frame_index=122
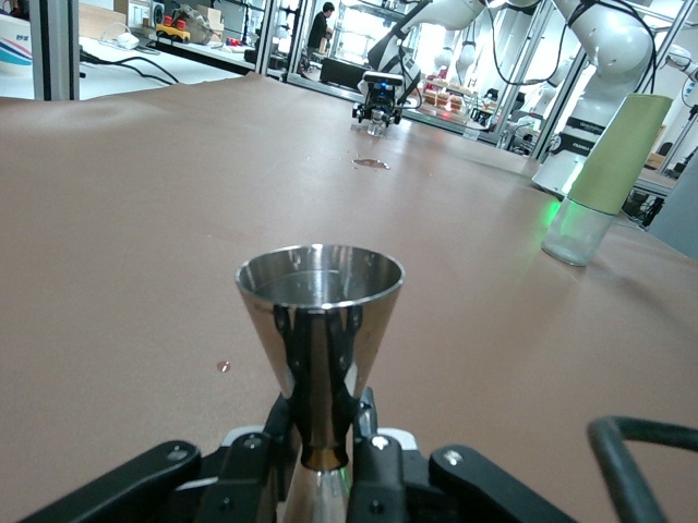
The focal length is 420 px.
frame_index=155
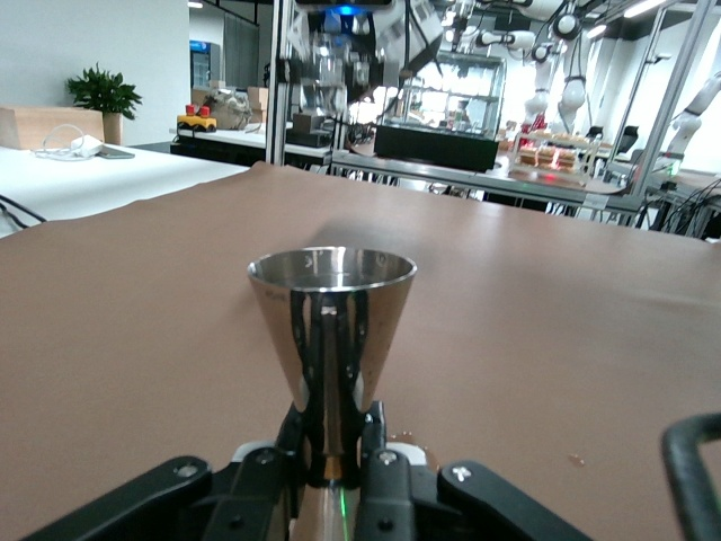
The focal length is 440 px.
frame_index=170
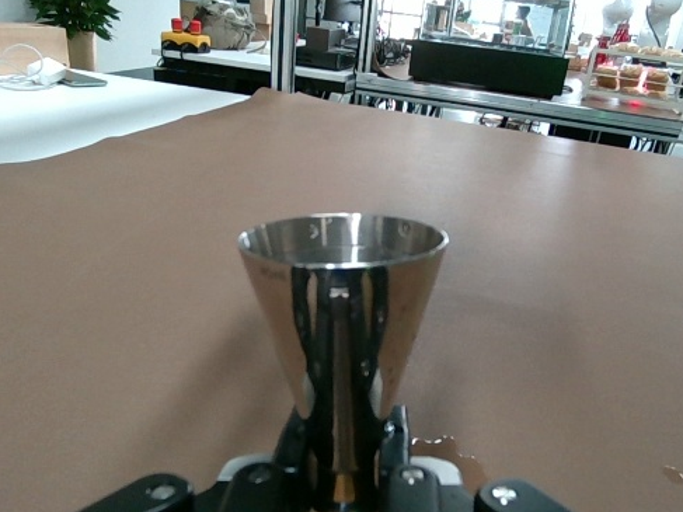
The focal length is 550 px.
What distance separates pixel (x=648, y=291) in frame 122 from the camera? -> Somewhere near 0.604 m.
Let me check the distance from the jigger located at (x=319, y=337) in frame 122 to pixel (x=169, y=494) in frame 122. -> About 0.054 m apart.
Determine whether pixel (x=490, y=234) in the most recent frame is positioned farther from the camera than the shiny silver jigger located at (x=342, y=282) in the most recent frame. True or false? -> true
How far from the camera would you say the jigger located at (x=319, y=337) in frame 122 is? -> The jigger located at (x=319, y=337) in frame 122 sits about 0.109 m away.
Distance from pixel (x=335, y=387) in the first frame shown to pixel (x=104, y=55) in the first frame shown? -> Close to 1.427 m.
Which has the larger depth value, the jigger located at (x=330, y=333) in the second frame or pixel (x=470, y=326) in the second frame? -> Pixel (x=470, y=326) in the second frame lies farther out.
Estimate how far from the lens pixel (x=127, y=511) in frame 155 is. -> Looks like 0.095 m.
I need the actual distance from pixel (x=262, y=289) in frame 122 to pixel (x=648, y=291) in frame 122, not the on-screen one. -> Roughly 0.659 m in a straight line.
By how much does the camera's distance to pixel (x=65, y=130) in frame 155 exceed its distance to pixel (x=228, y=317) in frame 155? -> It's 0.702 m farther away.
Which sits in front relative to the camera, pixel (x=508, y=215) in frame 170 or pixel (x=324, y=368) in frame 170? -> Pixel (x=324, y=368) in frame 170, I think.
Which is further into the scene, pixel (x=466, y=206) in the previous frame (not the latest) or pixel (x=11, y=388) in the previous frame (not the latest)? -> pixel (x=466, y=206) in the previous frame (not the latest)
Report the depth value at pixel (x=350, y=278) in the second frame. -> Estimated at 0.140 m.
